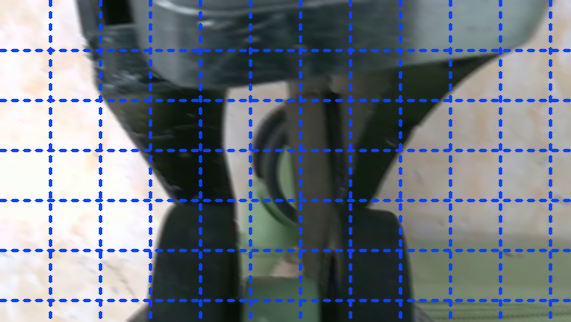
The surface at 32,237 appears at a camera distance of 0.33 meters.
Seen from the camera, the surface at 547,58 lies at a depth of 0.32 meters.
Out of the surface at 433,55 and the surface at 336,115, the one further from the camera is the surface at 336,115.
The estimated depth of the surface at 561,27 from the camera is 0.31 meters.
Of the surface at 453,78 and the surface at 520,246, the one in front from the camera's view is the surface at 453,78.
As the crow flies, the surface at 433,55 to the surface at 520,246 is 0.27 meters.
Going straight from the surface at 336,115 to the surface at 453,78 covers 0.03 meters.
